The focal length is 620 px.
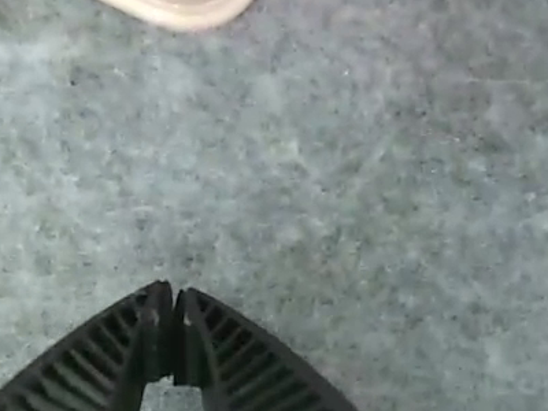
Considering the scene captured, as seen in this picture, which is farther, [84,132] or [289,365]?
[84,132]

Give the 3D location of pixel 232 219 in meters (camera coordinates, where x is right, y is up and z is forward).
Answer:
(-0.009, -0.003, 0.140)

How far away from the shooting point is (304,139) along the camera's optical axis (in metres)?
0.14

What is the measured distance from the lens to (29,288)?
0.439 ft

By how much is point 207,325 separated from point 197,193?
0.03 metres

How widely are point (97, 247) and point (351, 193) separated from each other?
0.06 meters

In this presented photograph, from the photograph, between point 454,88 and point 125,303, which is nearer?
point 125,303

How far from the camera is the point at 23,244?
0.443 ft

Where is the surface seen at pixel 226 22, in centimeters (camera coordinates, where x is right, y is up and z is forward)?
(-1.1, 4.3, 14.6)

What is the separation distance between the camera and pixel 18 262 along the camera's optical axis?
134 millimetres

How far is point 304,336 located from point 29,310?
61 mm

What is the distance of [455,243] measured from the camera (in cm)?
14.3

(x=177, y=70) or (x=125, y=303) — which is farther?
(x=177, y=70)

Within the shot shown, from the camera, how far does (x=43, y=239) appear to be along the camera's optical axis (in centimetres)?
13.5

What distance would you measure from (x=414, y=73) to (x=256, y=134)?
0.131 feet

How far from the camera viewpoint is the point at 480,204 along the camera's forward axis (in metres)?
0.14

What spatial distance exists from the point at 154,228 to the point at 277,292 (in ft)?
0.10

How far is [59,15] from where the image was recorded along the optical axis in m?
0.14

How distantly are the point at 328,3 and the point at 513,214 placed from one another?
0.213ft

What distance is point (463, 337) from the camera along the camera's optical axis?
141mm

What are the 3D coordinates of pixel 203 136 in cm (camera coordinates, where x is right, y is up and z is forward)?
(-1.6, 1.6, 14.2)
